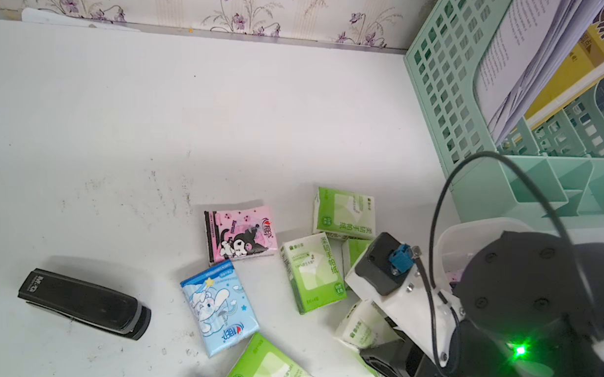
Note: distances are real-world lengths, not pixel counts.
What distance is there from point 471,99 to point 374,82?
0.160 metres

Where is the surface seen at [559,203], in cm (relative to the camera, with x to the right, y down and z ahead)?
(32.0, 1.8, 41.2)

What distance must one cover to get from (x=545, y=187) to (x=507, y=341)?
13.91 inches

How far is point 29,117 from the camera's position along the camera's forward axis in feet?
1.275

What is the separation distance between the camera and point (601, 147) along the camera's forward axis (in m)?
0.521

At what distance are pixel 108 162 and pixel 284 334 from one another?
0.891ft

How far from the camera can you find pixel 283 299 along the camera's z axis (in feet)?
1.184

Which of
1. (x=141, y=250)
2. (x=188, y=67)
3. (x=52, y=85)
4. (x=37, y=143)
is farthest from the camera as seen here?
(x=188, y=67)

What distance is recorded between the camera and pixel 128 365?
0.978 ft

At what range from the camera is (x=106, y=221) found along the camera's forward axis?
354mm

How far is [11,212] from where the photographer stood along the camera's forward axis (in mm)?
336

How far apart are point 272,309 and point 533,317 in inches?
9.82

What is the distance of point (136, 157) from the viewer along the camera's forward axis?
398 mm

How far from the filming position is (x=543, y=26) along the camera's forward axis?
344 mm

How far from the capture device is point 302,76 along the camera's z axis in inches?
20.80

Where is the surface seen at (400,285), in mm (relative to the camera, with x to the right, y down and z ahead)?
(72, 67, 240)

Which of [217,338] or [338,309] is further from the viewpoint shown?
[338,309]

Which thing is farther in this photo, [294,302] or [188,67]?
[188,67]

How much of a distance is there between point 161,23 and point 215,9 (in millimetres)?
87

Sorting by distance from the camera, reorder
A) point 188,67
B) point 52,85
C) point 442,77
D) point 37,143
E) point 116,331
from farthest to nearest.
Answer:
point 442,77, point 188,67, point 52,85, point 37,143, point 116,331

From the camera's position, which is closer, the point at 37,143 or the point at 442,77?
the point at 37,143

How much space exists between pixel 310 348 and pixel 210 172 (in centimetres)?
22.7

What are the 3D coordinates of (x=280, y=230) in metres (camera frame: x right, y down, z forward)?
(-0.026, 0.049, 0.398)
